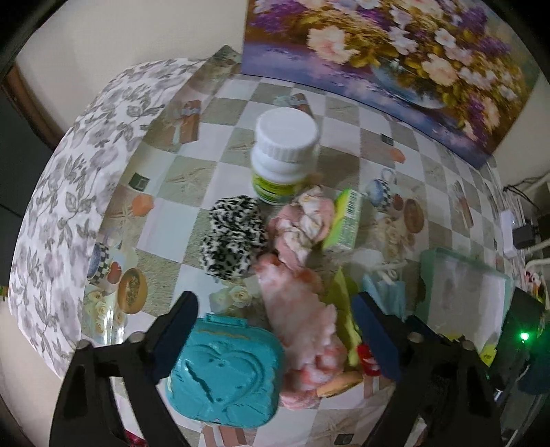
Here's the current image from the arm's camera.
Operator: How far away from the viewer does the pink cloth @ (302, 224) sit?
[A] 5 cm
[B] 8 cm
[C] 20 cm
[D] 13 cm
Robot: C
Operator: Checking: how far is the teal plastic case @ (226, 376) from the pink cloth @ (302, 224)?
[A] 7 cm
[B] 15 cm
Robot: B
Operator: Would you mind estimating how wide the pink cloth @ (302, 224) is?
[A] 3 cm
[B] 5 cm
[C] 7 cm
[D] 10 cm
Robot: B
